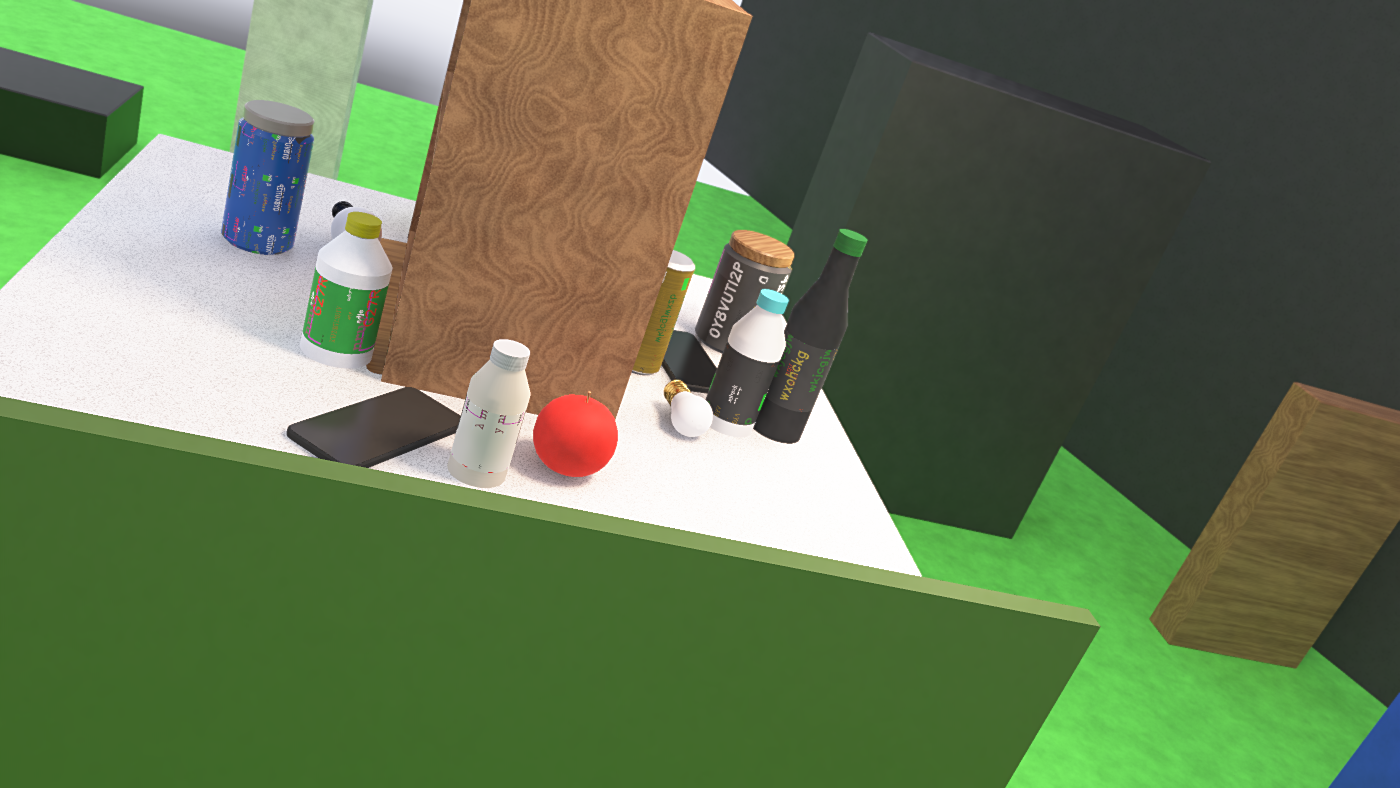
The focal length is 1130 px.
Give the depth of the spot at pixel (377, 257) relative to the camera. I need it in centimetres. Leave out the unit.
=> 101
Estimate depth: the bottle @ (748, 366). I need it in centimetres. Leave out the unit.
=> 115
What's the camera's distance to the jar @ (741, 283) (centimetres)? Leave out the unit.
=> 134
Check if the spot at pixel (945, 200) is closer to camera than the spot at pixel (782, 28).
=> Yes
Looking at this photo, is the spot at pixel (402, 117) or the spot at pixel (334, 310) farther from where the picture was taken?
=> spot at pixel (402, 117)
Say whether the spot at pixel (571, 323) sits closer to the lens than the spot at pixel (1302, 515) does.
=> Yes
